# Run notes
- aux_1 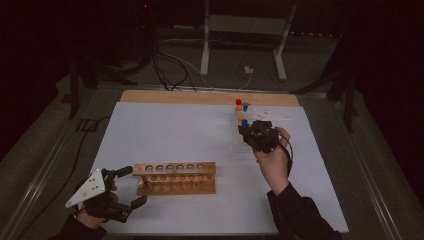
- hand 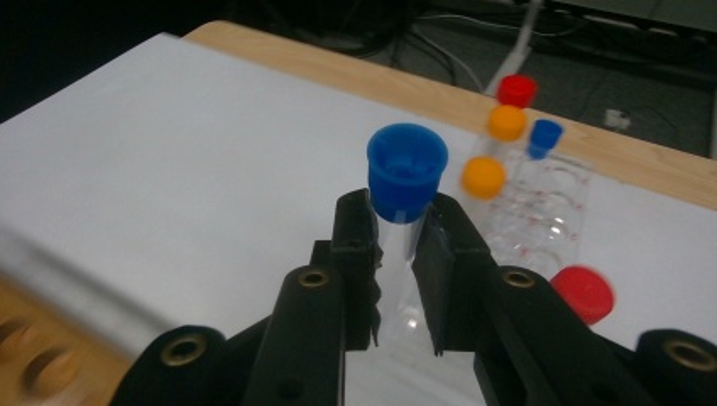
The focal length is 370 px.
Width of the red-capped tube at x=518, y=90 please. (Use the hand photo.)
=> 0.020 meters
